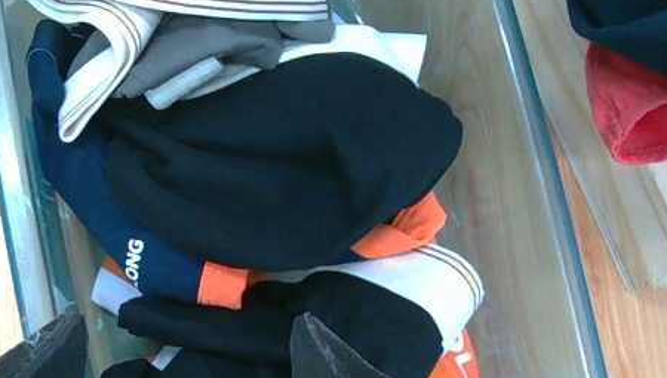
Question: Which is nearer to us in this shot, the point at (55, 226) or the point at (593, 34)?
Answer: The point at (55, 226)

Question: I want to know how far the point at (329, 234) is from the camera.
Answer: 0.248 m

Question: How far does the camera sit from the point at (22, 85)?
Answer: 0.253 m

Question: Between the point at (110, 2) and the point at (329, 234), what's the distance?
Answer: 0.130 m

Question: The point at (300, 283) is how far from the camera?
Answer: 0.280 m

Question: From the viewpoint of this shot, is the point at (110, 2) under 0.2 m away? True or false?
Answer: False

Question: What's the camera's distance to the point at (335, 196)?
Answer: 0.249 m

